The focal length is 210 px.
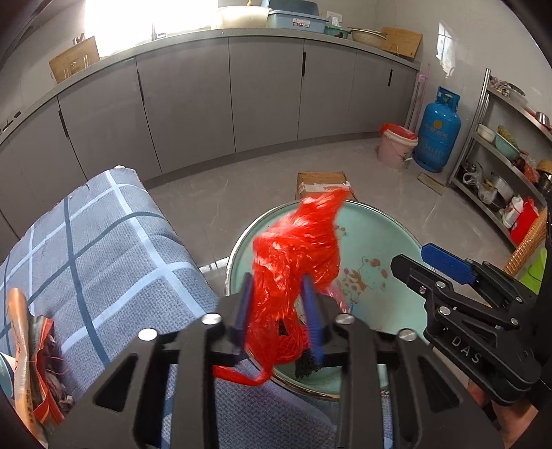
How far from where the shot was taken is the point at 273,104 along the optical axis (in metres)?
1.010

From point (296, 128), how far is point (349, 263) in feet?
3.591

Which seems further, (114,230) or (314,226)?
(114,230)

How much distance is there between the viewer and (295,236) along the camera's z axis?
0.129m

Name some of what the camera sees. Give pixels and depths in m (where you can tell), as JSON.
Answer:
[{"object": "orange wrapper", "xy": [30, 363]}, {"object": "blue checked cloth", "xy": [104, 249], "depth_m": 0.186}, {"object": "mint-green enamel basin", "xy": [380, 228], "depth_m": 0.246}]

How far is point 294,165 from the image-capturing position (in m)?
1.197

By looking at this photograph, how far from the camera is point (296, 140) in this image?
4.115 ft

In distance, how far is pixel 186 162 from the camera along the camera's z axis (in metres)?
1.034

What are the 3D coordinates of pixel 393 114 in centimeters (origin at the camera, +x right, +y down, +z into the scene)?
(98.8, -95.5, 142.3)

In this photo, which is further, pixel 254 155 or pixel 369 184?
pixel 254 155

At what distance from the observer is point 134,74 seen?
573mm

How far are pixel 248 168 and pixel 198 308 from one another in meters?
1.089

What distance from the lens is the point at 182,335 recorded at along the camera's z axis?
0.216 feet

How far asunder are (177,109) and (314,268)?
101.1 centimetres

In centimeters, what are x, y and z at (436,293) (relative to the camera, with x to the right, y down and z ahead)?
(9.2, 3.8, 9.2)

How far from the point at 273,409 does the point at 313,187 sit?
2.479 feet

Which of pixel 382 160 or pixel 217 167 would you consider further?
pixel 382 160

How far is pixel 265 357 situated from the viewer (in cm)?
11.2
